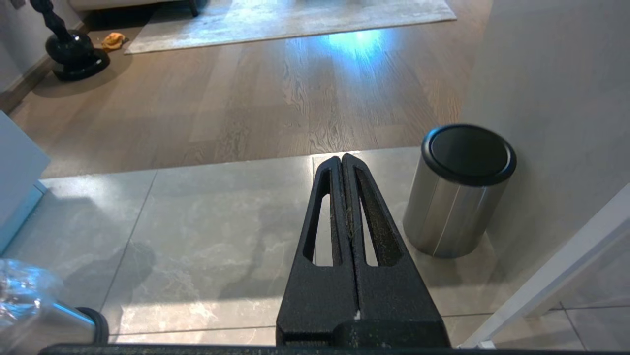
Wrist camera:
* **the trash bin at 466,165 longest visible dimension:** 35.8 cm.
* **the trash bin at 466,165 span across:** 19.7 cm.
